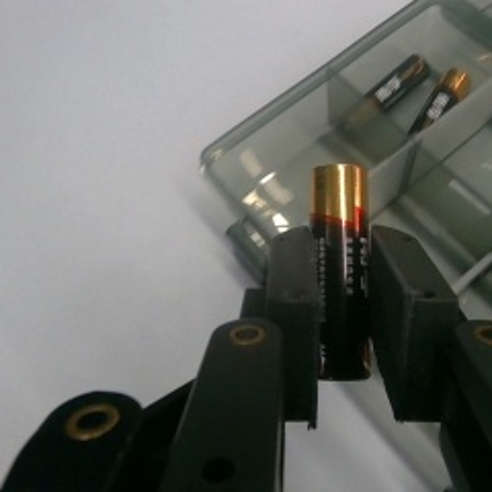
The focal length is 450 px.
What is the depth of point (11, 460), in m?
0.17
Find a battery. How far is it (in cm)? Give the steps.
Position in the image: (339, 195)
Edges: (338, 164), (341, 380)
Span in pixels = √((341 - 338)² + (380 - 164)²) = 216 px
Physical span ≈ 5.1 cm
Distance from the camera = focal length · physical span / span in pixels = 450 · 5.1 / 216 = 10.6 cm
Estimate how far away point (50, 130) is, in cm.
22.9
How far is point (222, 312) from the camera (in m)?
0.19
